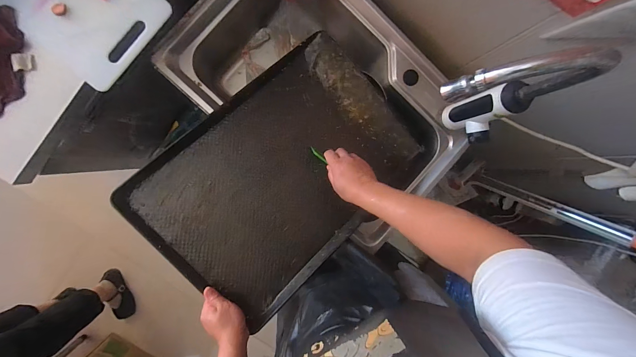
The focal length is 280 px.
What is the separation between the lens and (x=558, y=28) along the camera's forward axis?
474mm

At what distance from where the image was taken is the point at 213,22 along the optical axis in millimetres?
648

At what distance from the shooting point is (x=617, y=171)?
0.599 meters

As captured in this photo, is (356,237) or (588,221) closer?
(356,237)

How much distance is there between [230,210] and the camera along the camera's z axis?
0.611 metres

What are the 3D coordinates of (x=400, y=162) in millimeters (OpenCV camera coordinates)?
(204, -39, 680)

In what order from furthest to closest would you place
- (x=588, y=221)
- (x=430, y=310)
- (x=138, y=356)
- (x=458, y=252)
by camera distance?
(x=138, y=356) > (x=588, y=221) > (x=458, y=252) > (x=430, y=310)

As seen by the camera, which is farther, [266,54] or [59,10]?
[266,54]

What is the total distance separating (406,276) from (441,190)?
792 mm

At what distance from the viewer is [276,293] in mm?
606

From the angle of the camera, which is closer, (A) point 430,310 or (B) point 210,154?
(A) point 430,310

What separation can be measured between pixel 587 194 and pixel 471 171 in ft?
1.079

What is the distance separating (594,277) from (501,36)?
0.767 metres

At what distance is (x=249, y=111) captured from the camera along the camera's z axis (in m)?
0.631

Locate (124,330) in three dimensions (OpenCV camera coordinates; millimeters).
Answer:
(-952, 749, 1355)

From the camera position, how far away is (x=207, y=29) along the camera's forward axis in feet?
2.101

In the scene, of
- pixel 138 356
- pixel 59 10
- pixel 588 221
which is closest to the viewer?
pixel 59 10

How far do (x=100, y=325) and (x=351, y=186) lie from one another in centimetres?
145.1

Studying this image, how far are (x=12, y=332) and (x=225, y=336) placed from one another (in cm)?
78.6

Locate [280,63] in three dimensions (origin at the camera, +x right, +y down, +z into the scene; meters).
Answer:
(-0.089, -0.273, 0.654)

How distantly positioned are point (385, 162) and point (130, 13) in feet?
1.980

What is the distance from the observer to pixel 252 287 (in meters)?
0.600

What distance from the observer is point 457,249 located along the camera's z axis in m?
0.389
